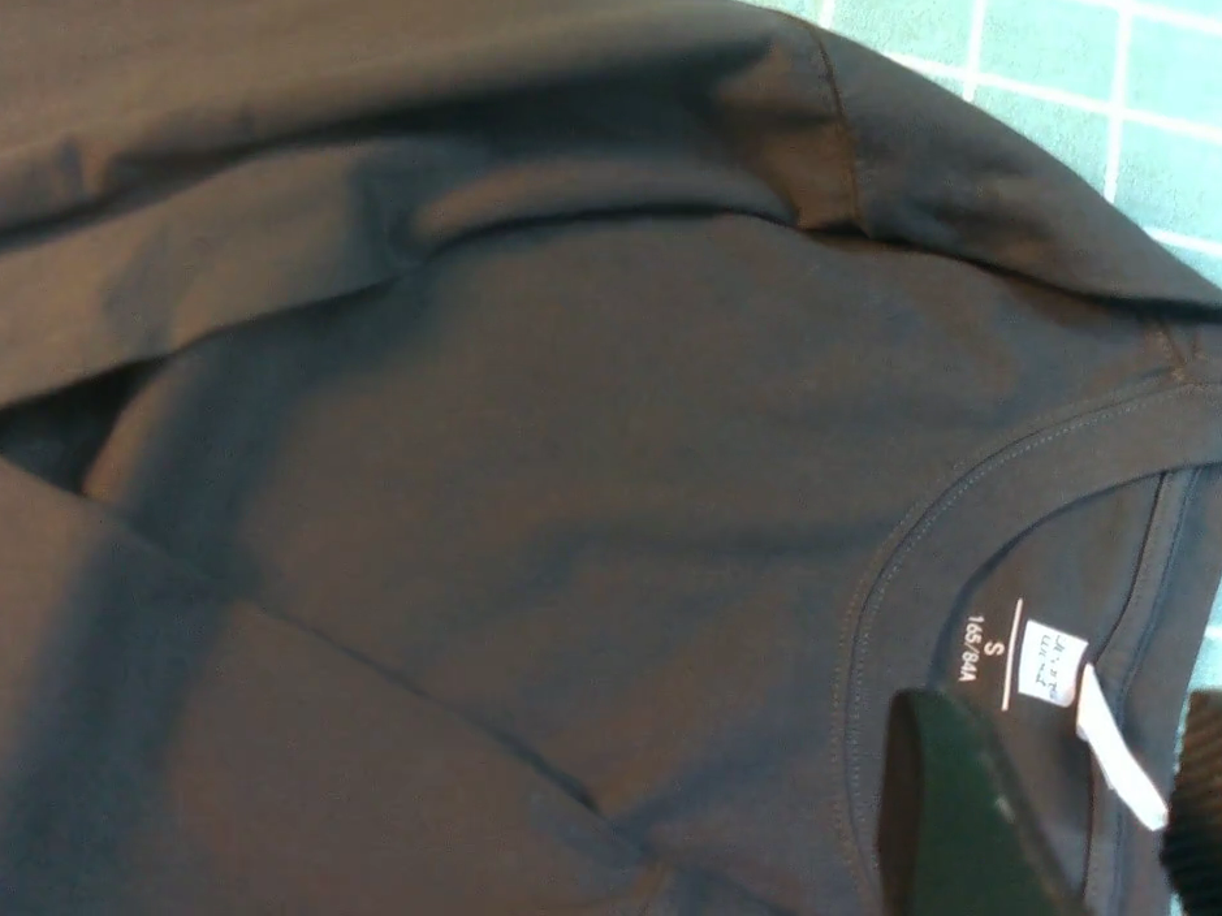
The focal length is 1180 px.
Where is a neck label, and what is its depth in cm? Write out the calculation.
Location: (1054, 659)
Edges: (1040, 699), (1056, 630)
Apparent size = √((1056 − 1040)² + (699 − 630)²) = 71 px
Physical size ≈ 1.9 cm
Depth = focal length × physical size / apparent size = 1180 × 1.9 / 71 = 31.6 cm
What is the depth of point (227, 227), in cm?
32.9
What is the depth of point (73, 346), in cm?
31.6
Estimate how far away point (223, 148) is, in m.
0.334
